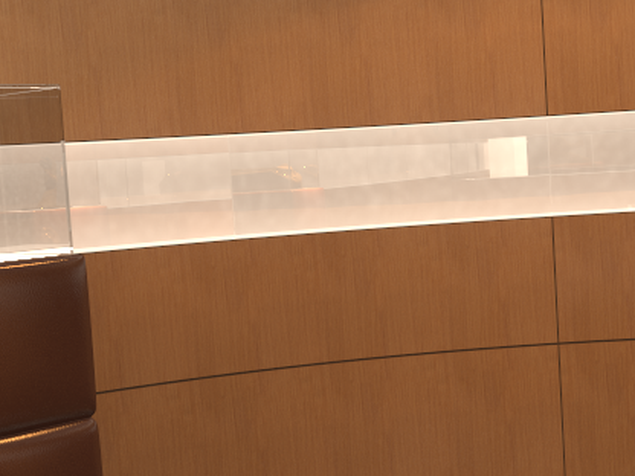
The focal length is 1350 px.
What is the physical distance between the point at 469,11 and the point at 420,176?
678 millimetres

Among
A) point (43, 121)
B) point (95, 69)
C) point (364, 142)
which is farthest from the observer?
point (364, 142)

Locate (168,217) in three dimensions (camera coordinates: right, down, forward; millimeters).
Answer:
(-557, -76, 5090)

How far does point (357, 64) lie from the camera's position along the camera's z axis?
5.32 meters

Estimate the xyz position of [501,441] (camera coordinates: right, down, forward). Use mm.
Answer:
(748, 829, 5469)

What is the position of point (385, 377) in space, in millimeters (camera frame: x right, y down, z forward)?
(272, 559, 5394)

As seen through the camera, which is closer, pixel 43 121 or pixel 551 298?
pixel 43 121

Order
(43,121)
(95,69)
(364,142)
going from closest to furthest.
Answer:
(43,121) → (95,69) → (364,142)

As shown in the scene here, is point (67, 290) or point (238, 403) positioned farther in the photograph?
point (238, 403)

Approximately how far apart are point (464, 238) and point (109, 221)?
1.42 meters

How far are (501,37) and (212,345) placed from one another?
5.47 ft

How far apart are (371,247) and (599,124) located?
1.04 m

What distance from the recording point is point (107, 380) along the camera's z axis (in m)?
4.98

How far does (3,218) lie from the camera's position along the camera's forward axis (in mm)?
3848

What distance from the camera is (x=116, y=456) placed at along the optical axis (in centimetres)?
501

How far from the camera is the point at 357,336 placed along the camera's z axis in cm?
536

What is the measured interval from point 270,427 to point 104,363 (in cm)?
73

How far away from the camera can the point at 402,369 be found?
5.40m

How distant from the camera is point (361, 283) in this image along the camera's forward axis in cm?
536

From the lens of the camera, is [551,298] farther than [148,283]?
Yes

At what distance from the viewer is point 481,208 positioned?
5.42 meters

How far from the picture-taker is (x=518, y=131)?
5.41 m

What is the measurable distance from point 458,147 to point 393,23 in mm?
552
